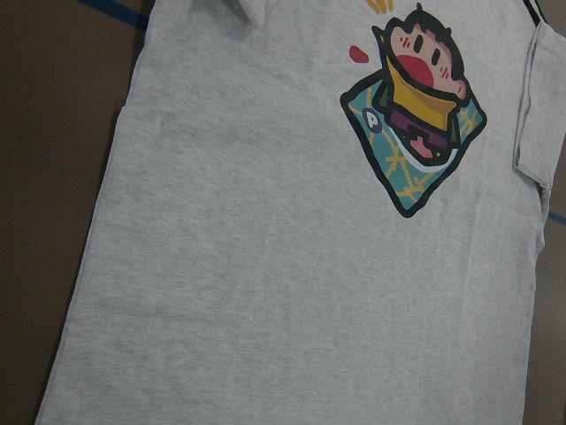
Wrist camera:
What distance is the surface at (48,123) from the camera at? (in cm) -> 23.8
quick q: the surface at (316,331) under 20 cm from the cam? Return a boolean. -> False
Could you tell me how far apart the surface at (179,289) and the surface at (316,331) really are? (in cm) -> 12.4
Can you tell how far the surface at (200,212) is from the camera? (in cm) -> 28.7
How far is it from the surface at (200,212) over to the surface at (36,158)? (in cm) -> 10.3
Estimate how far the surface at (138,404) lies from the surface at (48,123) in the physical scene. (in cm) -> 18.1
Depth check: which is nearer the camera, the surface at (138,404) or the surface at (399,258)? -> surface at (138,404)
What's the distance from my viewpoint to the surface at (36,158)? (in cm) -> 23.5
